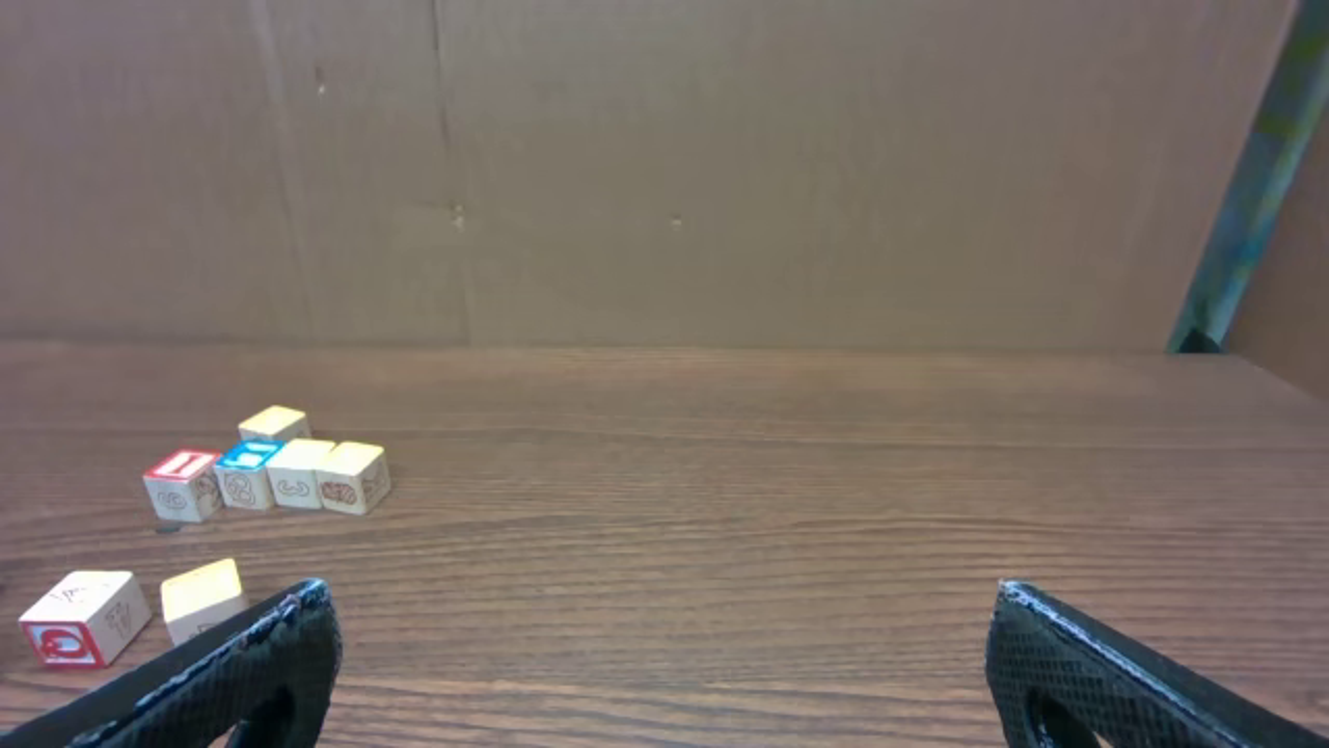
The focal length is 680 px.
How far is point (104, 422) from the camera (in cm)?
50.2
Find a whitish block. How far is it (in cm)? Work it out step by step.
Pixel: (86, 620)
Endpoints: (59, 585), (117, 653)
Size in the image = √((117 − 59)² + (653 − 585)²) = 89 px
Real size ≈ 4.1 cm
Distance = focal length × real size ÷ size in the image = 680 × 4.1 ÷ 89 = 31.3 cm
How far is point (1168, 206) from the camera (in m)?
0.588
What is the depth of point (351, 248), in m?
0.600
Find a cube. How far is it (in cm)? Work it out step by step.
Pixel: (181, 481)
Endpoints: (180, 449), (184, 520)
Size in the image = √((184 − 180)² + (520 − 449)²) = 71 px
Real size ≈ 4.3 cm
Distance = focal length × real size ÷ size in the image = 680 × 4.3 ÷ 71 = 41.2 cm
